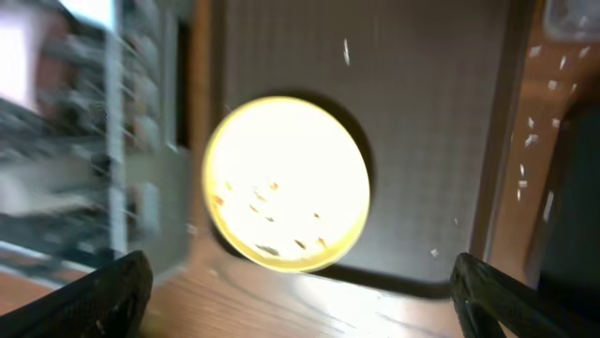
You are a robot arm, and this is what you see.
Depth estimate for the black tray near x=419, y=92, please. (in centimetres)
approx. 28.6 centimetres
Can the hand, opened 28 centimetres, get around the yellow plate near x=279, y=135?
yep
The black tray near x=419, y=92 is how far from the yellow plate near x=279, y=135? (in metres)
approx. 0.146 metres
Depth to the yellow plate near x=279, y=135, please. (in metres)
approx. 0.331 metres
